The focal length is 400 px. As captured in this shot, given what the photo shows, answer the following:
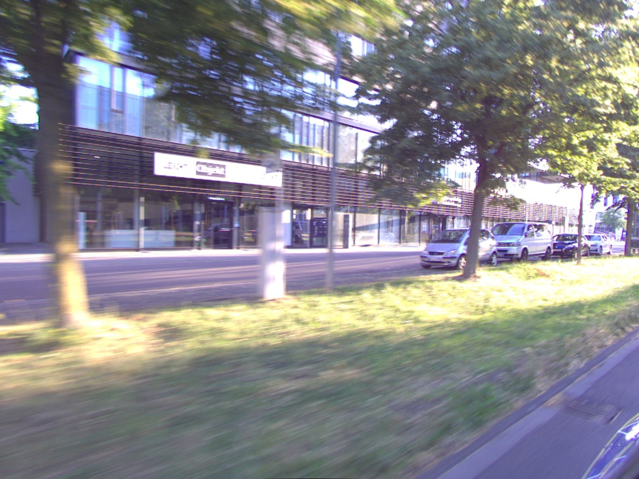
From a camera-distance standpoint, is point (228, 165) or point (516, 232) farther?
point (228, 165)

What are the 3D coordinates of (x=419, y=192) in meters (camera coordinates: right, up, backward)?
(2.39, 1.07, -9.49)

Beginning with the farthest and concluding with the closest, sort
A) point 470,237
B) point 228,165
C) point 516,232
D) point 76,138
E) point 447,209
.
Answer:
point 447,209 → point 228,165 → point 516,232 → point 76,138 → point 470,237

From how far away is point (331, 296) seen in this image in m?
8.19

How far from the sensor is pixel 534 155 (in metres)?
11.3

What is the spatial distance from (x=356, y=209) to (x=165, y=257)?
17571 mm

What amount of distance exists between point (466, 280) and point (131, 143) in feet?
49.2

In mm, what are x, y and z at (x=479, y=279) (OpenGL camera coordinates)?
(4438, -1067, -11138)

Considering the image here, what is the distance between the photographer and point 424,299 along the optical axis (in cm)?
821

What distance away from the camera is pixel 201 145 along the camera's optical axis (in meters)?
8.33

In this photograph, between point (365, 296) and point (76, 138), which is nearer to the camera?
point (365, 296)

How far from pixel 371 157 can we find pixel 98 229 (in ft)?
54.2

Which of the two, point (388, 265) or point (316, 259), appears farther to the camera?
point (316, 259)

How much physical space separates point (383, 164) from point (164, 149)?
42.1 ft

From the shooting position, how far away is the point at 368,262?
17.3 meters

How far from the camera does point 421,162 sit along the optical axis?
30.0ft

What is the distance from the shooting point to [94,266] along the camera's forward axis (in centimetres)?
1275

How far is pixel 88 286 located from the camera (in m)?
9.22

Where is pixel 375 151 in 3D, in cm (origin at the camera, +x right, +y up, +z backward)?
(138, 209, -982)

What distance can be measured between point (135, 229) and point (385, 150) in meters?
13.1

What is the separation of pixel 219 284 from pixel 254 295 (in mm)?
2733

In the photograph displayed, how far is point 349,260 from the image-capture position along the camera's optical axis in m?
17.5

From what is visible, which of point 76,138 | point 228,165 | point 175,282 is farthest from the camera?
point 228,165
